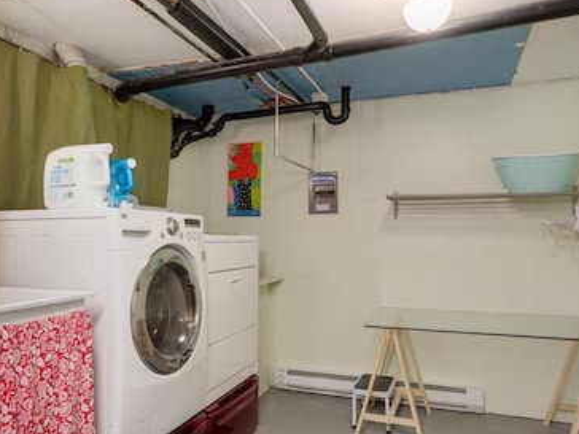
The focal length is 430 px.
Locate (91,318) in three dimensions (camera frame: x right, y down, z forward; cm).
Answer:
(-74, 38, 155)

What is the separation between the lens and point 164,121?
129 inches

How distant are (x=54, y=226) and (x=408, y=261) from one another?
2390 mm

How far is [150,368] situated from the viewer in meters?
1.68

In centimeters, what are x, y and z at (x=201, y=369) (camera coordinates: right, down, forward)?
(-43, 75, 204)

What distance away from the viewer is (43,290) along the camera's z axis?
5.19ft

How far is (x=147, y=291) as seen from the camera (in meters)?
1.74

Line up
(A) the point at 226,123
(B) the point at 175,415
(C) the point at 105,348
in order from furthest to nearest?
(A) the point at 226,123 → (B) the point at 175,415 → (C) the point at 105,348

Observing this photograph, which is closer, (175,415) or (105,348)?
(105,348)

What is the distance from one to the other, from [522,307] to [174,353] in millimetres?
2366

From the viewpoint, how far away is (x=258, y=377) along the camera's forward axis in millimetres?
2893

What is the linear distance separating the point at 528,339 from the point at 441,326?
29.2 inches

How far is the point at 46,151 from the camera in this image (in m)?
2.27

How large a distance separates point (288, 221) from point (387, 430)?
1.69 meters

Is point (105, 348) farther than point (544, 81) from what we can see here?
No

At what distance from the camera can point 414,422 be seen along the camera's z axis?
243cm

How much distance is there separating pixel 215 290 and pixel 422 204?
172 cm

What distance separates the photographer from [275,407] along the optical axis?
9.81ft

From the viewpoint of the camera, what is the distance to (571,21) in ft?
7.43

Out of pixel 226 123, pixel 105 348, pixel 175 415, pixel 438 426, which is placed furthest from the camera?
pixel 226 123

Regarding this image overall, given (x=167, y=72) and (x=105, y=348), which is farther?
(x=167, y=72)

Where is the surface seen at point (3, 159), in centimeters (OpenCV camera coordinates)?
(-139, -27, 209)

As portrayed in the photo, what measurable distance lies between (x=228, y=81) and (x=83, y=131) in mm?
981
